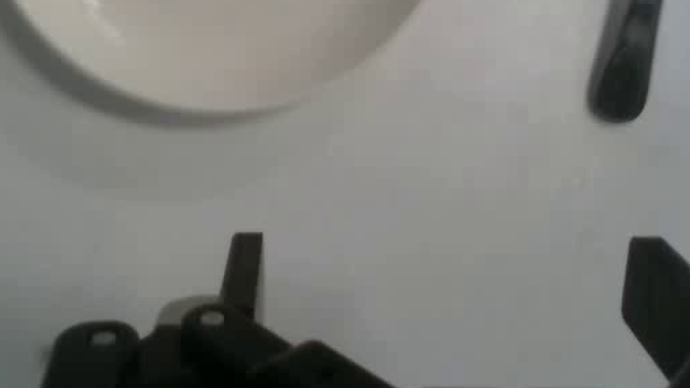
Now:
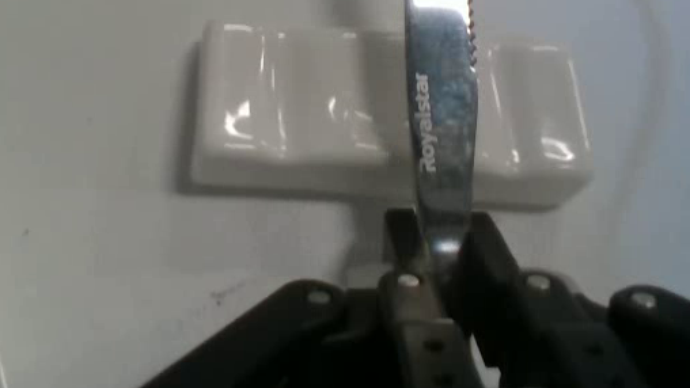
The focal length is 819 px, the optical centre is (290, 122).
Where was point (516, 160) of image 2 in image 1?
out of view
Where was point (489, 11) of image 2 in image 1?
out of view
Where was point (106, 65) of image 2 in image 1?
out of view
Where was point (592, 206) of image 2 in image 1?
out of view
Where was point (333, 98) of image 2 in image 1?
out of view
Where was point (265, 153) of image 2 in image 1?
out of view
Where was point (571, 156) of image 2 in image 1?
out of view
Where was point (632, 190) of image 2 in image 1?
out of view
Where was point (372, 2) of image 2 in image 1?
out of view
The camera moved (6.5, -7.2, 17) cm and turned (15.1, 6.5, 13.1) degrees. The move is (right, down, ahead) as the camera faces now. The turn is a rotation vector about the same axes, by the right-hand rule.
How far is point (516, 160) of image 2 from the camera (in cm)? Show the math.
In image 1: out of view, so can't triangulate
Depth ≈ 20.4 cm
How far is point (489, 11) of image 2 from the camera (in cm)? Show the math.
In image 1: out of view, so can't triangulate
Depth ≈ 24.7 cm
